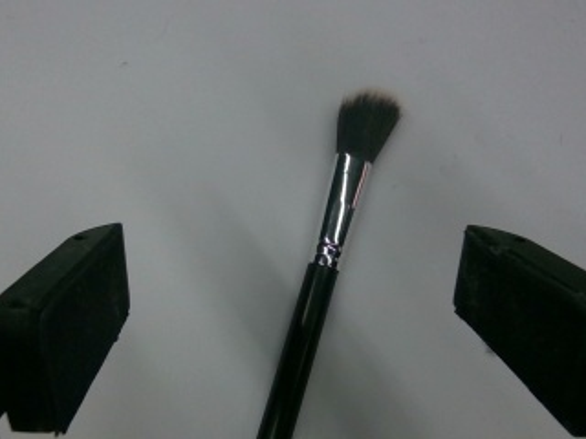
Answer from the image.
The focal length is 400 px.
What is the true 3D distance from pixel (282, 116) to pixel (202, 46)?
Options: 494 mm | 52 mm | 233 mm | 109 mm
52 mm
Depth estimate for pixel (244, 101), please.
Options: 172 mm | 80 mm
172 mm
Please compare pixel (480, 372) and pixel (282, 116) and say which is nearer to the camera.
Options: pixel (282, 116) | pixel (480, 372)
pixel (480, 372)
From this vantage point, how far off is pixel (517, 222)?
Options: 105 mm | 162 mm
162 mm
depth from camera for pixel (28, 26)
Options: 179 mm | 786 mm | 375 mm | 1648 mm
179 mm
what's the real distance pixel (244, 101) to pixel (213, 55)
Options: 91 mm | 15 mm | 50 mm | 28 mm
28 mm
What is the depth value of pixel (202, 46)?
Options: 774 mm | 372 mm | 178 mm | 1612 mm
178 mm
